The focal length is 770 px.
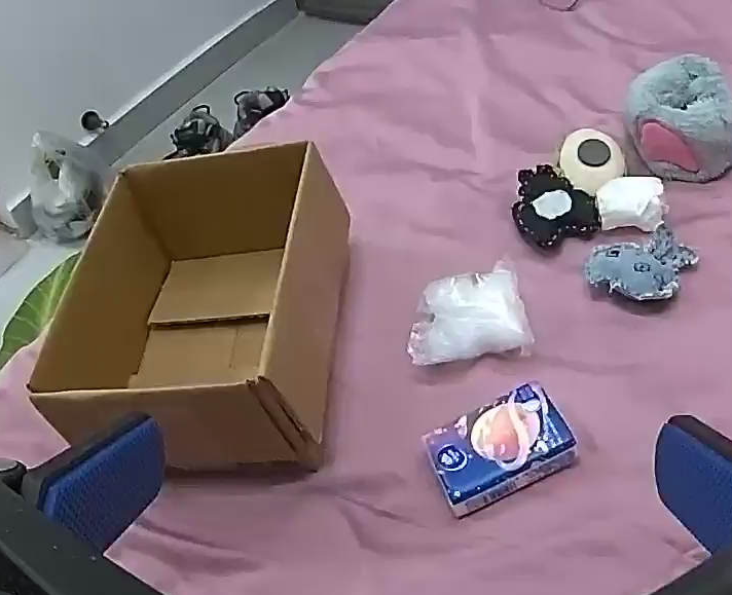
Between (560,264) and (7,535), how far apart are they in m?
0.455

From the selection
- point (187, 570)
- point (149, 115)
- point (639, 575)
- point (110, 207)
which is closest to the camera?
point (639, 575)

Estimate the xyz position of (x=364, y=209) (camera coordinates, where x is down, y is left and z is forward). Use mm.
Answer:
(-68, 1, 586)

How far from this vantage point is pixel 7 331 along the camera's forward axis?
132.1 centimetres

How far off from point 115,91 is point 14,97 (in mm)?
249

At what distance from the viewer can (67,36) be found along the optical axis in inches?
56.87

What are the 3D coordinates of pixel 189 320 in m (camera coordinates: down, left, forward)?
(0.017, 0.128, 0.547)

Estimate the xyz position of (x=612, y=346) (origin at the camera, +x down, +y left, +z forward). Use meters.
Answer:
(0.030, -0.143, 0.433)

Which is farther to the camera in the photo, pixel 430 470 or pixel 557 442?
pixel 430 470

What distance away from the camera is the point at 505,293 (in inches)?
18.13

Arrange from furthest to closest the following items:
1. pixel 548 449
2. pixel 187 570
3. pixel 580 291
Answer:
pixel 580 291 > pixel 187 570 > pixel 548 449

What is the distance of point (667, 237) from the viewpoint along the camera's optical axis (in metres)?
0.465

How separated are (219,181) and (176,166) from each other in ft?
0.108

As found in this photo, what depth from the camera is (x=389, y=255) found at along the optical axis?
545 millimetres

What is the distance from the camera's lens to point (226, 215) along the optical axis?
55.8cm

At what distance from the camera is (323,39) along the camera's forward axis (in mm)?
1790

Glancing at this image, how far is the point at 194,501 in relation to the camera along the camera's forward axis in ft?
1.482

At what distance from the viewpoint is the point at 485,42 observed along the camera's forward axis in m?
0.691

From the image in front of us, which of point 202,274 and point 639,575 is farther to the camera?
point 202,274

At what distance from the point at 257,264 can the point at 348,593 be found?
10.47 inches

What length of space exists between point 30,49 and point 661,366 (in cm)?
140.2

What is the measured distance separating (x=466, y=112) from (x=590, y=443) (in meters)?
0.337

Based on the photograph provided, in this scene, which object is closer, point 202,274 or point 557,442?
point 557,442
